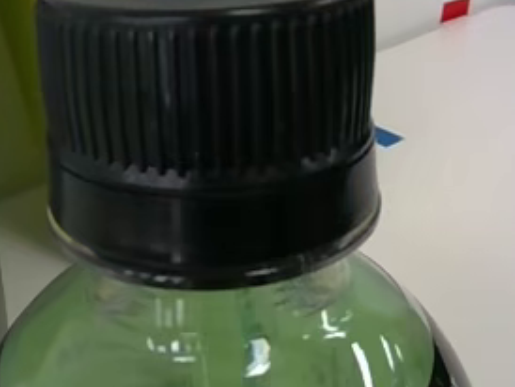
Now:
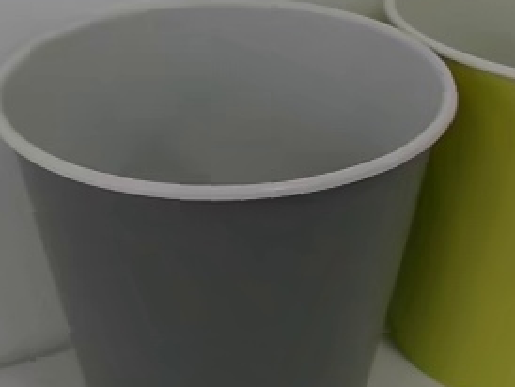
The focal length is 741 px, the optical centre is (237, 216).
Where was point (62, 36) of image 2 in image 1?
out of view
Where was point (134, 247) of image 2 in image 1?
out of view
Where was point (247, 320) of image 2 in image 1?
out of view
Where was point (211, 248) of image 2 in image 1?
out of view
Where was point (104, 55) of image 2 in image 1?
out of view
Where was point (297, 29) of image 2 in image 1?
out of view
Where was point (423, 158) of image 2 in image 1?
out of view
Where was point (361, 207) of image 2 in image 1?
out of view
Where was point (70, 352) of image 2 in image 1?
out of view
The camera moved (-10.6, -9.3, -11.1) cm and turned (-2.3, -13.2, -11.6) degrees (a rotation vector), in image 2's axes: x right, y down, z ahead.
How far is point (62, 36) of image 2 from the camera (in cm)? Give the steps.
Match in image 1: out of view, so can't triangulate
Estimated depth ≈ 37.5 cm
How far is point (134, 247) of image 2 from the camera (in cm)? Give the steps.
Match in image 1: out of view, so can't triangulate
Estimated depth ≈ 28.2 cm
